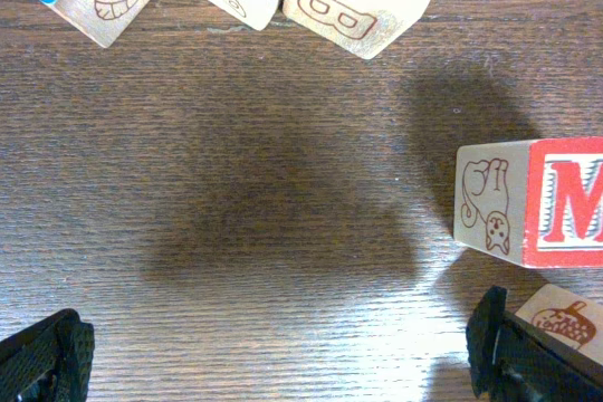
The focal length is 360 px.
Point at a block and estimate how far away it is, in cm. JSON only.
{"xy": [539, 185], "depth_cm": 8.3}
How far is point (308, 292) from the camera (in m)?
0.12
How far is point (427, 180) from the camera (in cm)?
11.4
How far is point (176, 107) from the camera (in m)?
0.11
